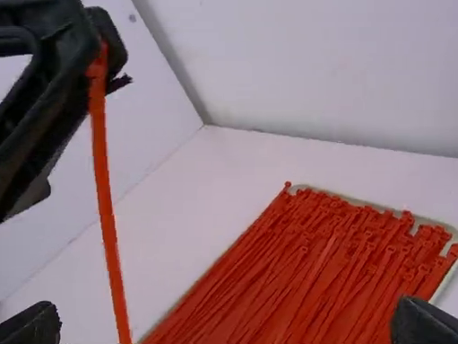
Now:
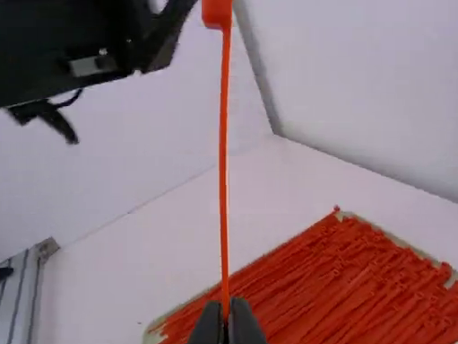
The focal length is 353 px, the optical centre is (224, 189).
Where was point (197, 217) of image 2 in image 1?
[146, 229]
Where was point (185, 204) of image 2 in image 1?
[130, 218]
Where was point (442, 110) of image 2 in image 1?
[365, 62]
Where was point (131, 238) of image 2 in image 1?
[79, 270]
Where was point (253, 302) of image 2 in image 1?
[227, 303]
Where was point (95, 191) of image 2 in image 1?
[26, 229]
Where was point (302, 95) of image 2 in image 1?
[225, 78]
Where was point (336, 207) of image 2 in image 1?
[287, 182]
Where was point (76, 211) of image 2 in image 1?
[9, 256]
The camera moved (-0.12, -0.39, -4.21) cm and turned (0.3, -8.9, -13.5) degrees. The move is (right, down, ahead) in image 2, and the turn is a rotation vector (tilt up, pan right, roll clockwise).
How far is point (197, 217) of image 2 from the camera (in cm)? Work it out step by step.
Match in image 1: (146, 229)
Lens distortion: small
Without the rotation = (146, 229) rotated by (-0.3, 8.9, 13.5) degrees = (194, 217)
Disparity in x = 194 - 197 = -3 px, too small to triangulate
Depth by eye ≈ 72.8 cm
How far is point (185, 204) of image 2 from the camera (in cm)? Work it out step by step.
Match in image 1: (130, 218)
Lens distortion: small
Without the rotation = (130, 218) rotated by (-0.3, 8.9, 13.5) degrees = (182, 203)
Disparity in x = 182 - 185 = -3 px, too small to triangulate
Depth by eye ≈ 79.6 cm
